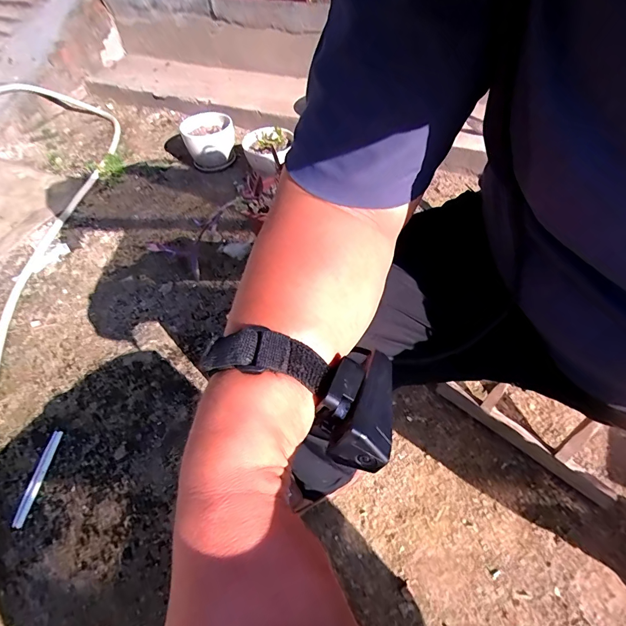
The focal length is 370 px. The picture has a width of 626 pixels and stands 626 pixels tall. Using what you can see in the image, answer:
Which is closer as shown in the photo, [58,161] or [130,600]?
[130,600]

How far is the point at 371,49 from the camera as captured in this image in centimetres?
17.3

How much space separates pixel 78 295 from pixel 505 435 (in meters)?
1.044

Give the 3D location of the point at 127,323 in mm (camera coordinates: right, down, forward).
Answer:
(-456, 25, 902)

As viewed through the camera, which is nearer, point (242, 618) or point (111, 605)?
point (242, 618)

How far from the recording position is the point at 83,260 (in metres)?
1.021

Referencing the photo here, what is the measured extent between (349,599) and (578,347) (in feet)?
1.681

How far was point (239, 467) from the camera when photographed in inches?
6.55

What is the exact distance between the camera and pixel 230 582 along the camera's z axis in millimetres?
138

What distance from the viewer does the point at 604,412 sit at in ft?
1.069

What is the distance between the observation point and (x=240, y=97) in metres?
1.226

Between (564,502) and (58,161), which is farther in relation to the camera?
(58,161)

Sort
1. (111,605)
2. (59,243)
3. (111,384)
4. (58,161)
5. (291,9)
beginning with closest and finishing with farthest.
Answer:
1. (111,605)
2. (111,384)
3. (59,243)
4. (291,9)
5. (58,161)

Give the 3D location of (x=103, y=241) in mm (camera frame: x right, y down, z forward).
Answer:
(-601, -205, 1055)

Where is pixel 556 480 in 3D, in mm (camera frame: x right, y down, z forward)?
(421, 290, 633)

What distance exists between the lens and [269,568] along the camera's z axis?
14.2 centimetres

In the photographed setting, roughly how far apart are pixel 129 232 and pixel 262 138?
18.84 inches

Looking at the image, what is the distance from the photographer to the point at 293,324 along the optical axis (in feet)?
0.682

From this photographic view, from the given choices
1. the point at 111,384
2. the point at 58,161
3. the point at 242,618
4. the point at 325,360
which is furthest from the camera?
the point at 58,161

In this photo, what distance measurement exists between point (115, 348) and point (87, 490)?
310 millimetres

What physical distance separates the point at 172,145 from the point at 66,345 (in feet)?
2.495

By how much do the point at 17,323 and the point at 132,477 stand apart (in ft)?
1.802

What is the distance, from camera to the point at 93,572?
1.986ft
